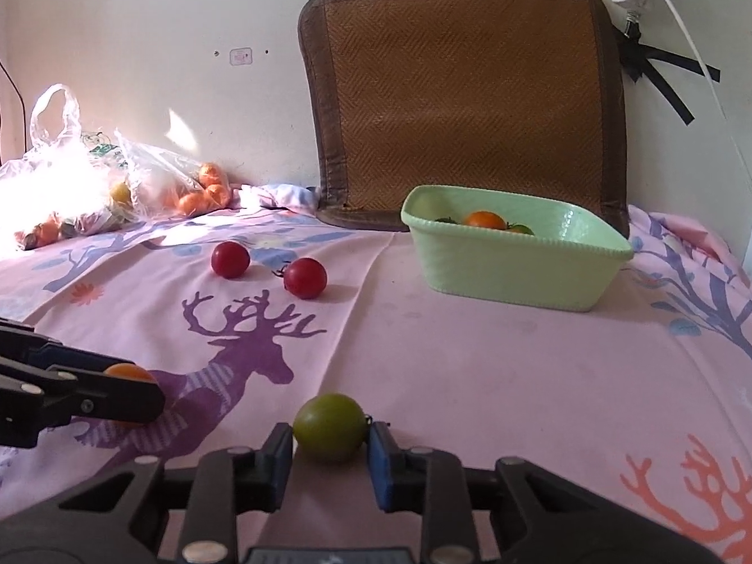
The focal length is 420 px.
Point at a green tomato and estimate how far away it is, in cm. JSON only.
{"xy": [329, 426], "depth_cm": 13.4}
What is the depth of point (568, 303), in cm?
25.0
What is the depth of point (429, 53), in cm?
38.5
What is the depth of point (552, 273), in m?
0.239
